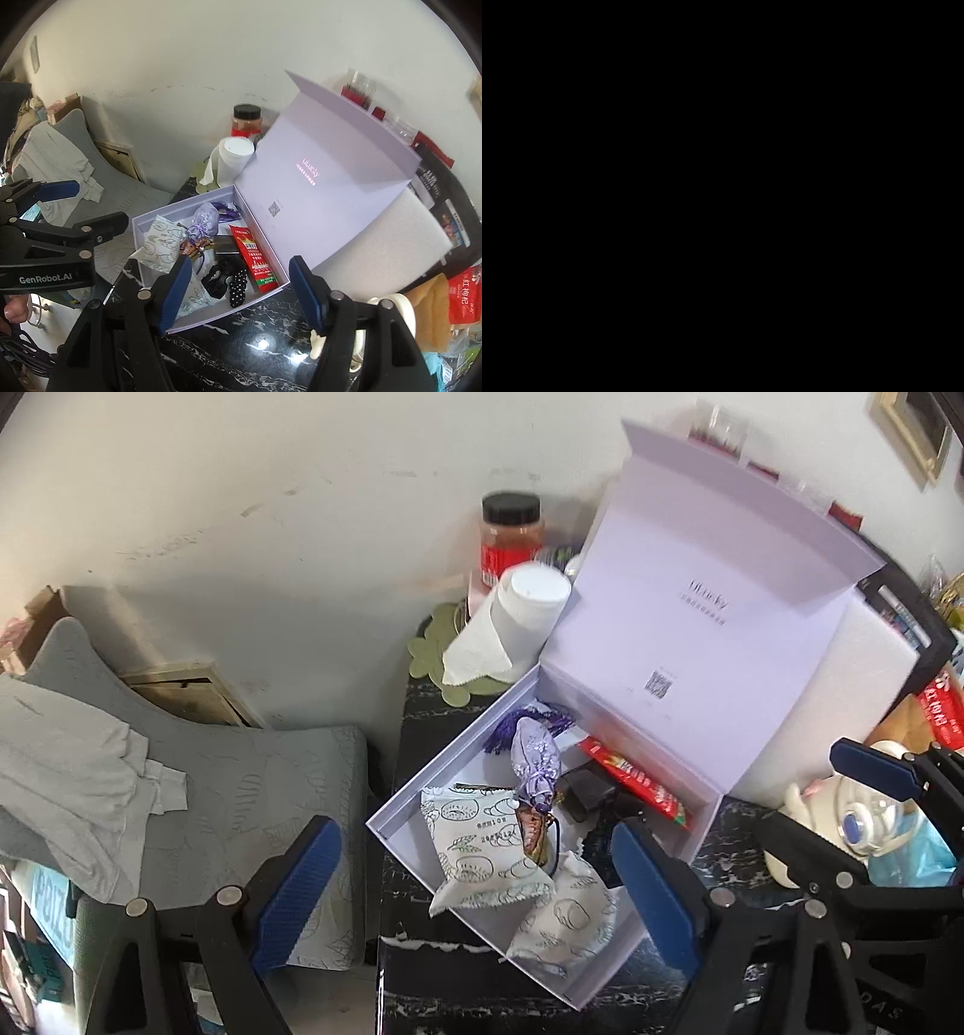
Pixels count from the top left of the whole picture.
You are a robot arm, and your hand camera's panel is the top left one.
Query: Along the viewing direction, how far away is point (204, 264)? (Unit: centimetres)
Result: Roughly 34.1 cm from the viewpoint.
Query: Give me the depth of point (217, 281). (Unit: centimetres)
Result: About 31.3 cm.
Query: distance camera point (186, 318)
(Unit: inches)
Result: Point (186, 318) sits about 10.7 in away.
